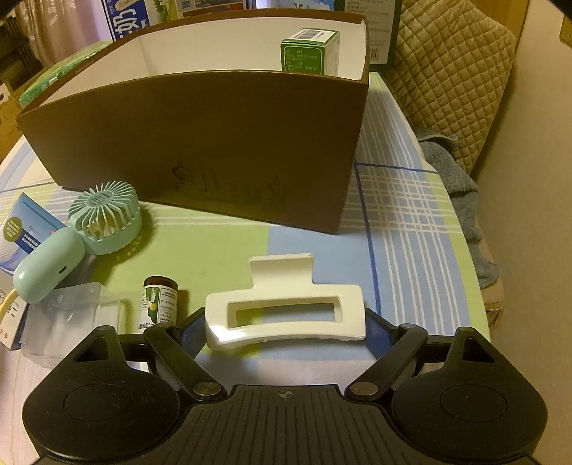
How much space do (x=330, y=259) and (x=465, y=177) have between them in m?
0.520

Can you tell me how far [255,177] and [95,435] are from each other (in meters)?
0.155

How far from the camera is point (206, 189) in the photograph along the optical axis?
0.185m

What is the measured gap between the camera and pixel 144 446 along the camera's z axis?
3.5 centimetres

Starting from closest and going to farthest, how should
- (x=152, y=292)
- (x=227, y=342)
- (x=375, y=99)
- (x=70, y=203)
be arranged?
(x=227, y=342) < (x=152, y=292) < (x=70, y=203) < (x=375, y=99)

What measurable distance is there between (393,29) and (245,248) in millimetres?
420

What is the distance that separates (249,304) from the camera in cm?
12.9

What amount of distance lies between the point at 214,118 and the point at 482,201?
0.879 metres

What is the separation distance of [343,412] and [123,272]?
19.3 centimetres

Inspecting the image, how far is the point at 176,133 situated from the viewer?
143 millimetres

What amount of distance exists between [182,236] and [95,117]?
4.61 inches

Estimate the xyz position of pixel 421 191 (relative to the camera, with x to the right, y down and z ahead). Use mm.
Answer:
(125, -52, 220)

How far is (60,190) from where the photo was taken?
0.243 m

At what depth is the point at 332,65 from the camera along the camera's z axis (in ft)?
0.521

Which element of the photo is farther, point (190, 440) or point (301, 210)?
point (301, 210)

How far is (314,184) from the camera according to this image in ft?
0.513

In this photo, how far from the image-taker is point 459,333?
7.6cm

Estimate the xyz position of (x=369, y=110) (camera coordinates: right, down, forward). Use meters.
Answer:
(0.105, -0.171, 0.292)

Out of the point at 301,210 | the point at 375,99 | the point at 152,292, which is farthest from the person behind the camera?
the point at 375,99

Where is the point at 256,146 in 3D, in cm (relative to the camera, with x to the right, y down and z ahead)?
(-1.6, -5.6, 14.1)

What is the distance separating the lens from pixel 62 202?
231 mm

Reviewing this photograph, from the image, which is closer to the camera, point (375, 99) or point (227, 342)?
point (227, 342)
